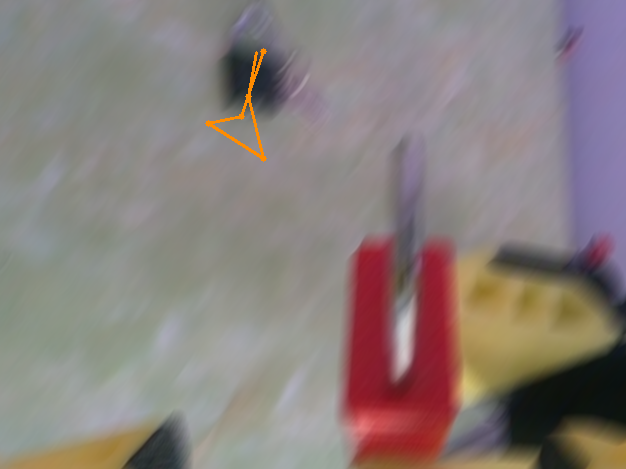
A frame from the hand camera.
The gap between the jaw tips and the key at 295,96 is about 10.2 inches.
